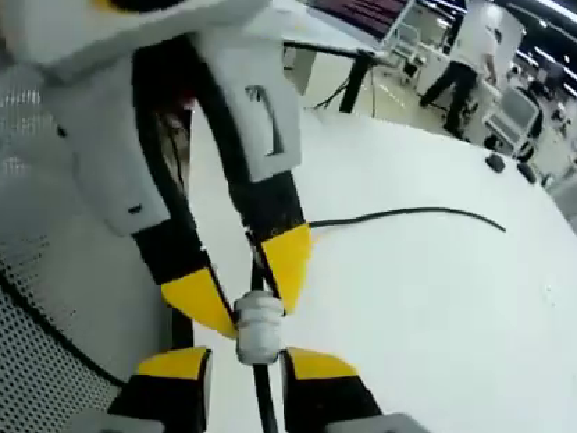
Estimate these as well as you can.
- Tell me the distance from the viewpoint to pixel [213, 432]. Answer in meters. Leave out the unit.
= 0.165
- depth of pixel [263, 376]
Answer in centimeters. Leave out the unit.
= 10.7
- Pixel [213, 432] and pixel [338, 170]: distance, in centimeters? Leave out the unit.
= 36.2
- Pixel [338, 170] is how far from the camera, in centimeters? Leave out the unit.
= 42.3
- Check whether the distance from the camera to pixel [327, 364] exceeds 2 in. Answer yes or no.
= Yes.
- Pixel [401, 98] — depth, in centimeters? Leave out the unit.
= 336.9
